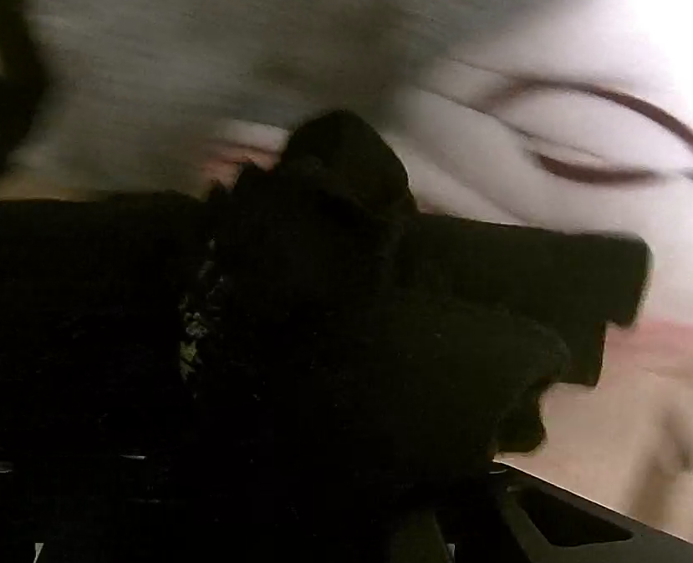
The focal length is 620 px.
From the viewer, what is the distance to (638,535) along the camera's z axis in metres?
0.070

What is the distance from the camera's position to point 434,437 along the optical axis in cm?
8.9

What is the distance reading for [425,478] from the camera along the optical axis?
8.6 centimetres

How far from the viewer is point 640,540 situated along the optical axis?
6.9cm

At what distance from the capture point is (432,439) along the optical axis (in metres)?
0.089

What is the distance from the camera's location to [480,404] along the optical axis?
0.296 feet

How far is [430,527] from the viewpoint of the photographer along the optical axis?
0.263 feet

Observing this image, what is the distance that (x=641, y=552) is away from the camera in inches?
2.60
